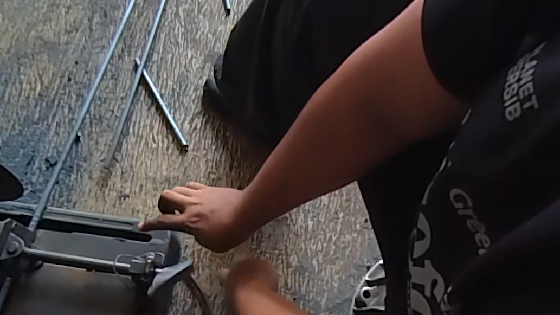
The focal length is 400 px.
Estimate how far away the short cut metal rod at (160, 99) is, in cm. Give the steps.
Endpoints: (135, 59), (187, 149)
Real span ≈ 21.9 cm
Span in the image = √((187 − 135)² + (149 − 59)²) = 104 px
Distance = focal length × real span ÷ span in the image = 400 × 21.9 ÷ 104 = 84.2 cm
